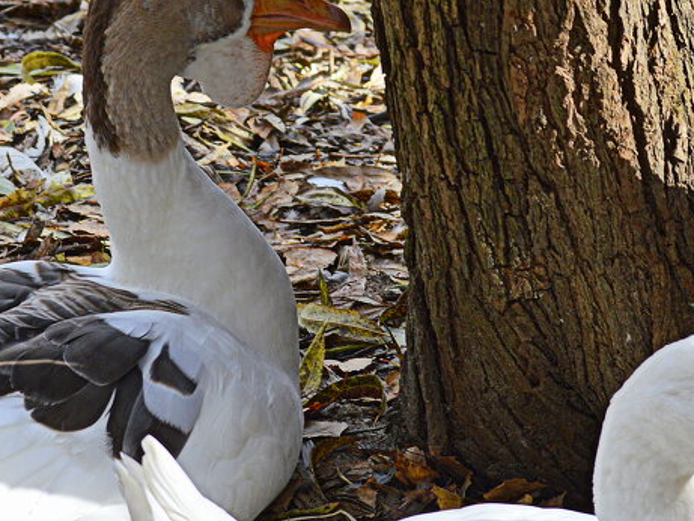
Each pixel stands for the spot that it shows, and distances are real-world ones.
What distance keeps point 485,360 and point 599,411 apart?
26 cm

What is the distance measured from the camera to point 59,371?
11.2 ft

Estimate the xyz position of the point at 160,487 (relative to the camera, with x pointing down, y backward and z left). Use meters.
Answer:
(0.37, -2.65, 0.31)

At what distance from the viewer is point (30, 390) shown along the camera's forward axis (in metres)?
3.36

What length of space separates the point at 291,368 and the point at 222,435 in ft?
1.72

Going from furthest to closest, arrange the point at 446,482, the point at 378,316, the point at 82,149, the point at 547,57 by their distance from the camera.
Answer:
the point at 82,149, the point at 378,316, the point at 446,482, the point at 547,57

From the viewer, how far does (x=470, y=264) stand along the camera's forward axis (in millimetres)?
3444

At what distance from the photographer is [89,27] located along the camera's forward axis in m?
3.95

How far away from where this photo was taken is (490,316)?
137 inches

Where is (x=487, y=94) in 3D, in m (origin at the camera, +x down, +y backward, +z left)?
(-0.32, -3.23, -0.27)

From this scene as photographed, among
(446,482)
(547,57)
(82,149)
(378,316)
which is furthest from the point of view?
(82,149)

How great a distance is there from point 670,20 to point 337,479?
1398mm

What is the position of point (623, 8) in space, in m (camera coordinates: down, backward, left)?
(-0.47, -3.12, -0.52)

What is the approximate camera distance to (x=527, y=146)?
10.6 feet

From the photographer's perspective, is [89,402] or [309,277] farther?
[309,277]

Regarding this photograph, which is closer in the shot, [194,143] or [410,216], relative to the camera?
[410,216]

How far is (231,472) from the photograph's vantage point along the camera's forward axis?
360 cm

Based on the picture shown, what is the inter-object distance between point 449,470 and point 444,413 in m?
0.14

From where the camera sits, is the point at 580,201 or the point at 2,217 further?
the point at 2,217

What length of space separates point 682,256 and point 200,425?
3.54 feet

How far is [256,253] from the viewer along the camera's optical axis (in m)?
4.01

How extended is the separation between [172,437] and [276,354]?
577mm

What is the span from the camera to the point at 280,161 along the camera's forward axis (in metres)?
5.38
